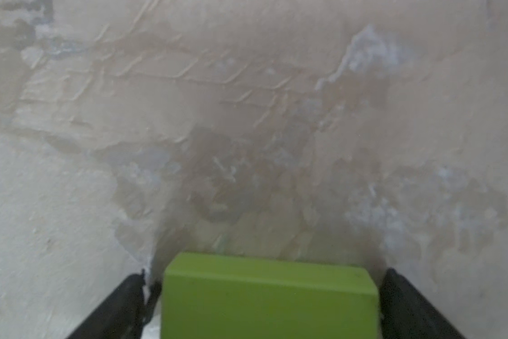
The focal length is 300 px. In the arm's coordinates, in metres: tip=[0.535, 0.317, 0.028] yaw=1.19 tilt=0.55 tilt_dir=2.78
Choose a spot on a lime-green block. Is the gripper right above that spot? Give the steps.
Lime-green block: pixel (273, 326)
Where the gripper would land: (265, 301)
Gap right in the image ≈ 0.002 m
Gap up in the image ≈ 0.000 m
Image right, in the arm's axes = (cos(yaw), sin(yaw)) = (cos(1.19), sin(1.19)) = (0.372, 0.928)
Image up, in the arm's axes = (-sin(yaw), cos(yaw)) = (-0.928, 0.372)
Move = gap right * image right + gap up * image up = 0.002 * (0.372, 0.928) + 0.000 * (-0.928, 0.372) = (0.001, 0.002) m
Target = tip + move = (0.535, 0.317) + (0.001, 0.002) = (0.536, 0.319) m
Length of the move = sqrt(0.001^2 + 0.002^2) = 0.002 m
Lined up (within 0.02 m)? 0.002 < 0.02, so yes
